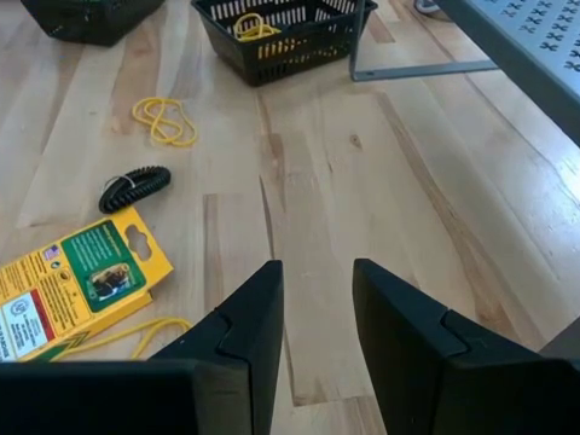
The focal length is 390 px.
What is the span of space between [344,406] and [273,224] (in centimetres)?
12.4

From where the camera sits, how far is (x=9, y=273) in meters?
0.234

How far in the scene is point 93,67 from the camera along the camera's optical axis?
0.410 m

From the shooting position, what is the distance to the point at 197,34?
1.498 feet

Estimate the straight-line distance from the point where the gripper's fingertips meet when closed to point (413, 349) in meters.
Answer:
0.042

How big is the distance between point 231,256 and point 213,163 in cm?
9.2

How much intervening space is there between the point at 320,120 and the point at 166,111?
141 millimetres

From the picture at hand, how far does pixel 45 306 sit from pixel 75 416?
224 millimetres

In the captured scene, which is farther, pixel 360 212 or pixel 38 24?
pixel 38 24

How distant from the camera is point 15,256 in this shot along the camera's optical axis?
25.5 cm

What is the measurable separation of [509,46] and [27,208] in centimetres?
31.4

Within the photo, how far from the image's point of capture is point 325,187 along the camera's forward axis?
0.296 meters

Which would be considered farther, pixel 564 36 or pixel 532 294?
pixel 532 294

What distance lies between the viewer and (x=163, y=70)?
1.326 feet

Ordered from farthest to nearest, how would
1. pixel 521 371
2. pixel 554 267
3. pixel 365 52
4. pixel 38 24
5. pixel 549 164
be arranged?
pixel 38 24
pixel 365 52
pixel 549 164
pixel 554 267
pixel 521 371

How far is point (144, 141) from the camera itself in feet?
1.084

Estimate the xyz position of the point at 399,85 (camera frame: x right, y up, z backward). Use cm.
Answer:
(10.8, 13.1, -38.7)

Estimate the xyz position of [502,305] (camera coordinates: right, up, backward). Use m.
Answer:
(0.126, -0.052, -0.233)

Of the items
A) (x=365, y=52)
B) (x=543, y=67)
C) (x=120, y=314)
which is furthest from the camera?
(x=365, y=52)

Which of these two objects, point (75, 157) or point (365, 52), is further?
point (365, 52)

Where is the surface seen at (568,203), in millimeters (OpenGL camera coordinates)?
(203, 10, -285)

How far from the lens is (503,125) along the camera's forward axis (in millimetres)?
344

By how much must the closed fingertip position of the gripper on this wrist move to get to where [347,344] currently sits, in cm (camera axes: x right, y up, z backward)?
(2.1, -5.2, -10.8)

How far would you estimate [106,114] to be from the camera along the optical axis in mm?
356

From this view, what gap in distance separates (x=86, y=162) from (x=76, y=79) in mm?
137

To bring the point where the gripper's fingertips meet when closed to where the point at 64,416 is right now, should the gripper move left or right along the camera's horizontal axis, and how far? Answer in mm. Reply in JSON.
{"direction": "left", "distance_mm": 30}

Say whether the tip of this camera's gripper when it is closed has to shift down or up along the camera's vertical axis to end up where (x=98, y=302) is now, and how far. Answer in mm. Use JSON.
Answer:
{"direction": "down", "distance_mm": 30}
